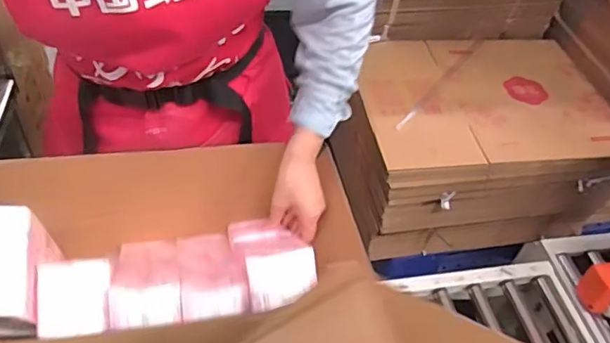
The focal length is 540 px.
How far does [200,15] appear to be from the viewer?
56.6 cm

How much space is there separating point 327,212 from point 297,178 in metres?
0.070

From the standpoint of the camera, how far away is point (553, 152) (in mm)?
1457

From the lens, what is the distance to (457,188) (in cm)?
144.0

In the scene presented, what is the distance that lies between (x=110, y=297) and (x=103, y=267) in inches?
1.73

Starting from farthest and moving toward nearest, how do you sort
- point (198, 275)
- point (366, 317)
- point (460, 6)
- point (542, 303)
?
point (460, 6)
point (542, 303)
point (198, 275)
point (366, 317)

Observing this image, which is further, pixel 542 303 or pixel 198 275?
pixel 542 303

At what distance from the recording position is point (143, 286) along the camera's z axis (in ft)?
2.188

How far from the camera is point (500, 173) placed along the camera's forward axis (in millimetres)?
1435

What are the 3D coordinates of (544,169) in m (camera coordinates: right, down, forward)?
(0.640, -0.003, 1.458)

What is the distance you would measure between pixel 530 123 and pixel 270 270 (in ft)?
3.742

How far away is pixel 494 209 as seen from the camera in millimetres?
1553

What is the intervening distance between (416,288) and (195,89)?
2.201 ft

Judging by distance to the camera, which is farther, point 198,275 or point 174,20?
point 198,275

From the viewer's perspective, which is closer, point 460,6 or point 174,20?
point 174,20

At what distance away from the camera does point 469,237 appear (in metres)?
1.612

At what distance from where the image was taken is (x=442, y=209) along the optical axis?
1475mm

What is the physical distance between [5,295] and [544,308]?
1.090 m

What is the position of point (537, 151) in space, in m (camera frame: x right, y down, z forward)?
(0.619, -0.052, 1.456)

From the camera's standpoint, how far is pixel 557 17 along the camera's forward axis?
1886 mm

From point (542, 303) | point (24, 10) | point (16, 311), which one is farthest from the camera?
point (542, 303)

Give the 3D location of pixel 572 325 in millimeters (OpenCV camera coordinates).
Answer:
(551, 320, 1112)

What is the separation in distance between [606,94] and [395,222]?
2.735ft
